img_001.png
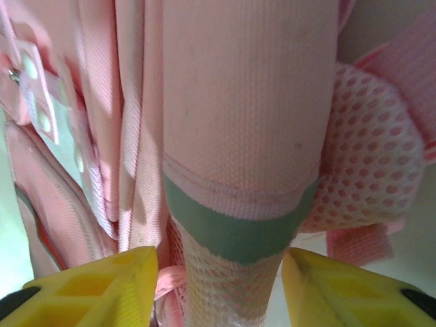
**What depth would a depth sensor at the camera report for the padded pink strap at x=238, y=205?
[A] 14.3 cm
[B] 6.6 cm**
B

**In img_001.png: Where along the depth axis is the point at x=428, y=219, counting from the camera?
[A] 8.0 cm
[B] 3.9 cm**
A

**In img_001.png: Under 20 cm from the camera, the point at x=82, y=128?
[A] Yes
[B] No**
A

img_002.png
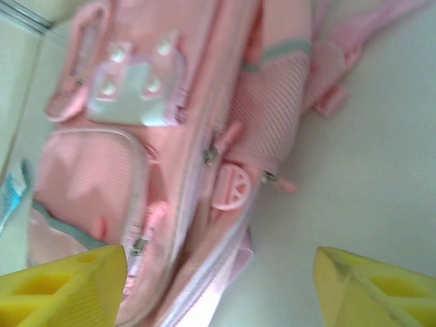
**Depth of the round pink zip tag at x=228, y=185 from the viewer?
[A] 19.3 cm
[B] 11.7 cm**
A

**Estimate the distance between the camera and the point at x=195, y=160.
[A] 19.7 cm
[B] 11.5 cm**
A

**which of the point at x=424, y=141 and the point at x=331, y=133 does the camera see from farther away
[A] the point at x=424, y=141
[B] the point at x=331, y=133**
B

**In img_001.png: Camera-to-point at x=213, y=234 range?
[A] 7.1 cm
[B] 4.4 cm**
A

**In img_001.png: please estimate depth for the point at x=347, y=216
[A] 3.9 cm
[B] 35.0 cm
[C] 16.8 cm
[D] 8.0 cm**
D

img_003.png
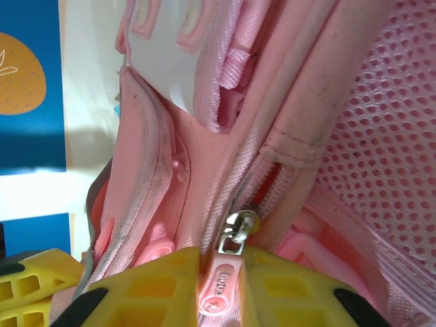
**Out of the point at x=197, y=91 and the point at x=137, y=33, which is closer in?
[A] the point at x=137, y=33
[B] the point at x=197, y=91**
B

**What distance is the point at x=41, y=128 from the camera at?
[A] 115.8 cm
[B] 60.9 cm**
B

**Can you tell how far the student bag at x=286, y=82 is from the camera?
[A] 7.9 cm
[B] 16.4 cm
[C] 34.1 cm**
A

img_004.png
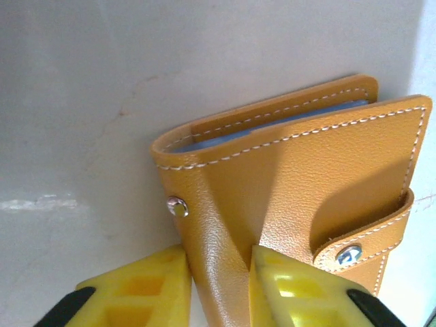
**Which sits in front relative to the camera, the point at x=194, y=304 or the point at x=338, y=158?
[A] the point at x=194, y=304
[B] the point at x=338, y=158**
B

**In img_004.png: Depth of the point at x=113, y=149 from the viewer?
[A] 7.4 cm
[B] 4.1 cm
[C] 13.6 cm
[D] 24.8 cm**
A

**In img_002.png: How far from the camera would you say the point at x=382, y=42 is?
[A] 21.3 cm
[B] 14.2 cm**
A

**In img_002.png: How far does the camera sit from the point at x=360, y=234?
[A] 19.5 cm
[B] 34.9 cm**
A

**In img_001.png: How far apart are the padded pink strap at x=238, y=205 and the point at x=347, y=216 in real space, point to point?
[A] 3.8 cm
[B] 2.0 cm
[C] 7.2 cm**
A

